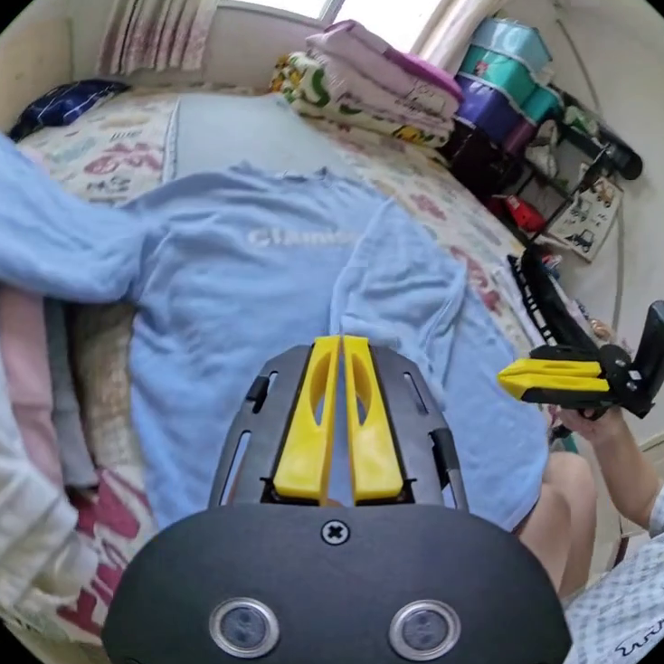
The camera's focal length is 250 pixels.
- the spot at pixel [292, 225] z-depth: 39cm.
- the spot at pixel [389, 329] distance from viewpoint: 33cm.
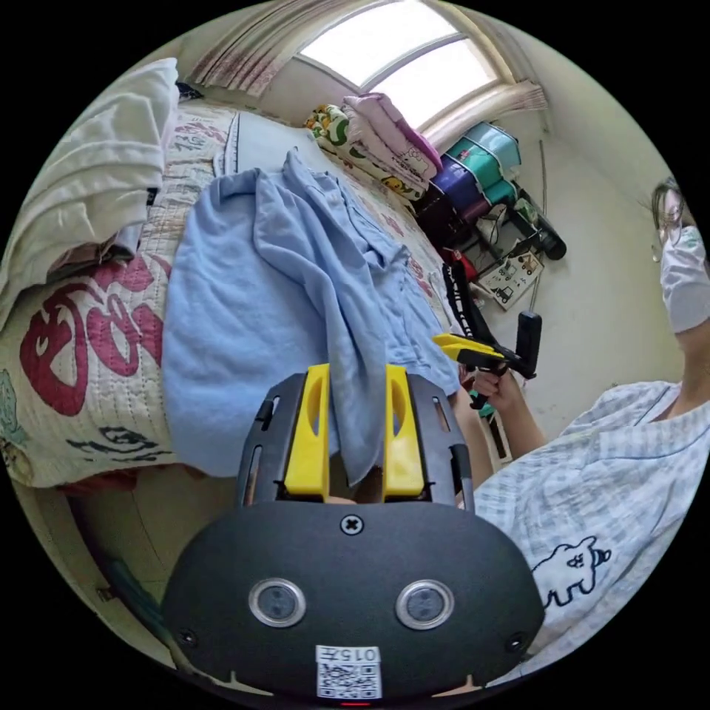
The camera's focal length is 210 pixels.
- the spot at pixel [410, 267] z-depth: 70cm.
- the spot at pixel [489, 375] distance from viewpoint: 34cm.
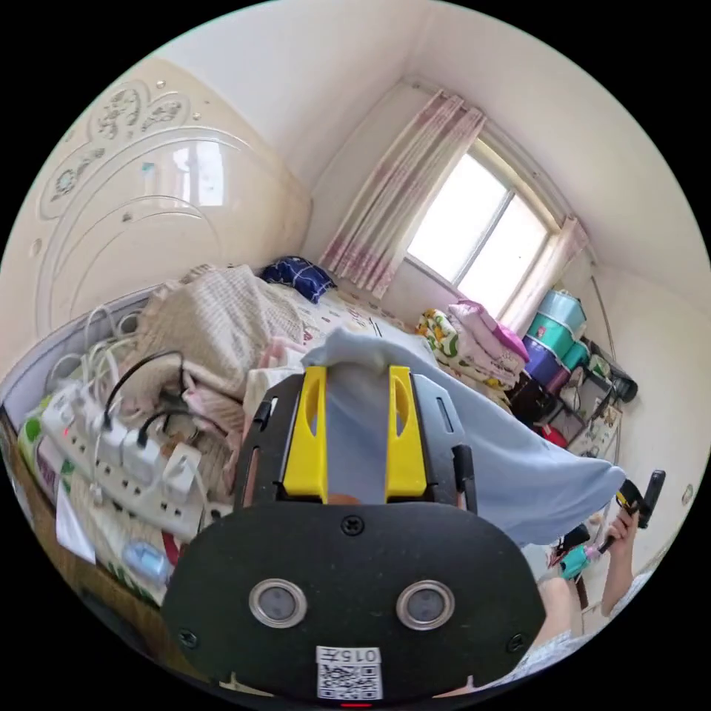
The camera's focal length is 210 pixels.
- the spot at pixel [535, 326] z-depth: 185cm.
- the spot at pixel [359, 318] distance from viewpoint: 138cm.
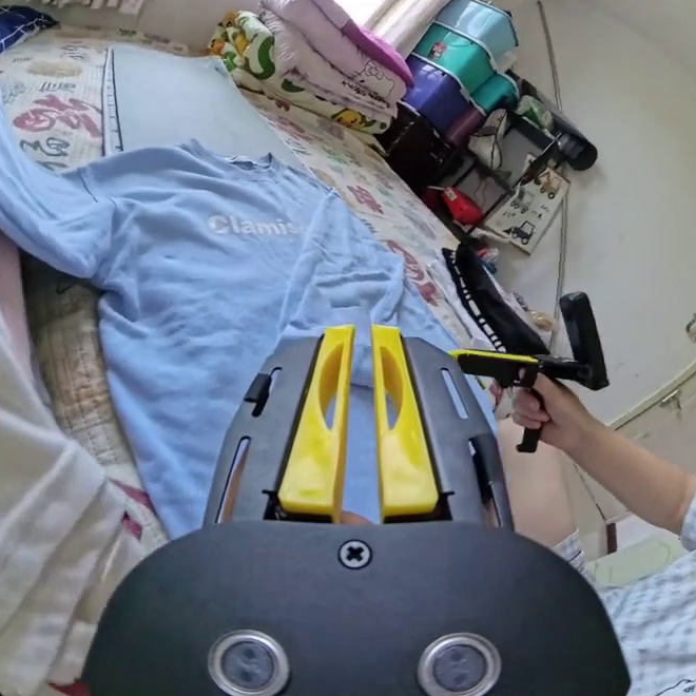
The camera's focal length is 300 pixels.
- the spot at pixel [595, 251] z-depth: 173cm.
- the spot at pixel [417, 88] distance from viewpoint: 146cm.
